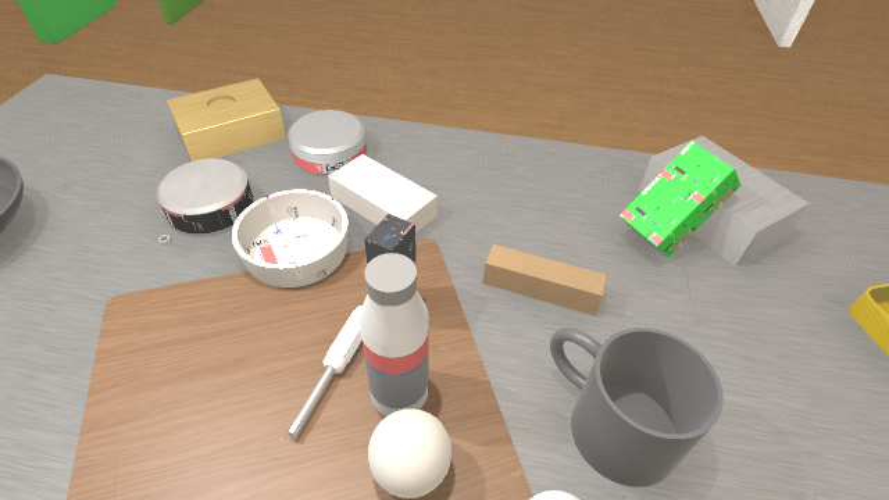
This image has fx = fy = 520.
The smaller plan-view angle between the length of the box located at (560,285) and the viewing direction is 72°.
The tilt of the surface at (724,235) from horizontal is 90°.
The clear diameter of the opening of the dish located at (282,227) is 9.4 centimetres.
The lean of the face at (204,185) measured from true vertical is 90°.
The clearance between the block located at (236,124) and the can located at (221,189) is 4.1 centimetres.
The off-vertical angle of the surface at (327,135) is 90°.
